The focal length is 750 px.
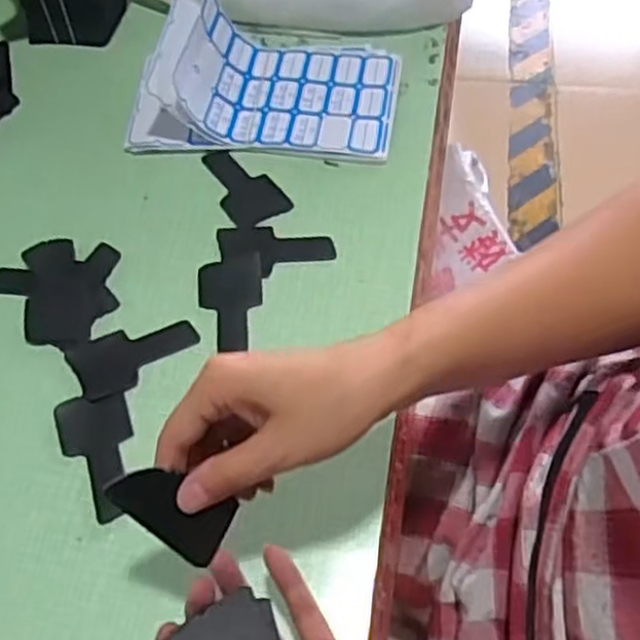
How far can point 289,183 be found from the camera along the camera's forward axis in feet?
1.898

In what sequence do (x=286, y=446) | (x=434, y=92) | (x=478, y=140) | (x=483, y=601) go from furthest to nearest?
(x=478, y=140) > (x=434, y=92) > (x=483, y=601) > (x=286, y=446)

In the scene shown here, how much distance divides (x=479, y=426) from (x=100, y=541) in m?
0.244

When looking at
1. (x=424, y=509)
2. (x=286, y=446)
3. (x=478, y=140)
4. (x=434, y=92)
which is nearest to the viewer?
(x=286, y=446)

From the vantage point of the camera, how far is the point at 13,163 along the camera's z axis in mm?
603

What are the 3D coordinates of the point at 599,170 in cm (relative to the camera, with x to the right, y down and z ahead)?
(55.6, -30.3, 149.8)

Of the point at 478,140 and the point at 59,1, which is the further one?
the point at 478,140

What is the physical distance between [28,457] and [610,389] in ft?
1.156

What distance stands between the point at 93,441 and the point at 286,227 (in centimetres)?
20.2

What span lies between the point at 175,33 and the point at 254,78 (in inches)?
3.18

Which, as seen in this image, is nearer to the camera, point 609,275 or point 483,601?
point 609,275

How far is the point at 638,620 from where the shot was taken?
0.321 metres

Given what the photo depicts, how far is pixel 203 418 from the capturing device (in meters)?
0.367

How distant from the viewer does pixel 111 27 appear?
65.1 cm

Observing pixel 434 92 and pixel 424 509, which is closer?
pixel 424 509

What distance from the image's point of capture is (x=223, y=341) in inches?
20.34

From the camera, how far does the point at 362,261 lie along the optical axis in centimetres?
53.9

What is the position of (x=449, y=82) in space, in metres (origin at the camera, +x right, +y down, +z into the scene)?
(0.114, -0.211, 0.654)

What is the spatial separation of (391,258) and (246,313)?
0.111m

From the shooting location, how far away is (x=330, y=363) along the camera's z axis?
35.8 cm

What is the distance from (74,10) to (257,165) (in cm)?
22.5

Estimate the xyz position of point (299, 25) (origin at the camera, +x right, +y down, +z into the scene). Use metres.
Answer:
(-0.019, -0.270, 0.666)

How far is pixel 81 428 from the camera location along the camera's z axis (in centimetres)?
48.3
